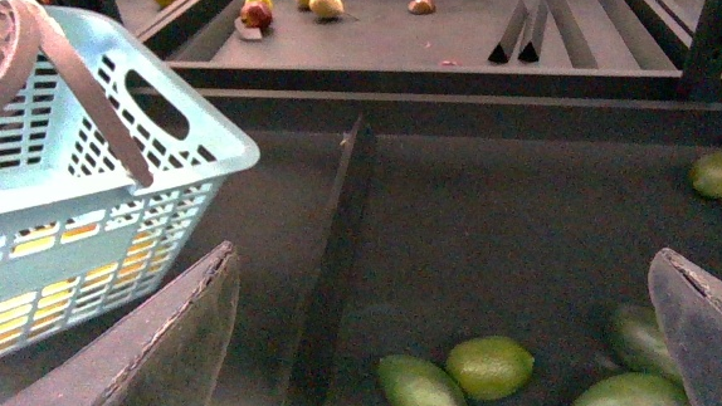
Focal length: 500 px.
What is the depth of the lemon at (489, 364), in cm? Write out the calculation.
True span ≈ 6.8 cm
Edges: (464, 390), (513, 341)
Apparent span = √((513 - 464)² + (390 - 341)²) = 69 px
Depth = focal length · true span / apparent span = 500 · 6.8 / 69 = 49.3 cm
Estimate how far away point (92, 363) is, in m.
0.07
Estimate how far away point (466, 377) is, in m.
0.47
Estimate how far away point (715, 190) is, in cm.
70.0
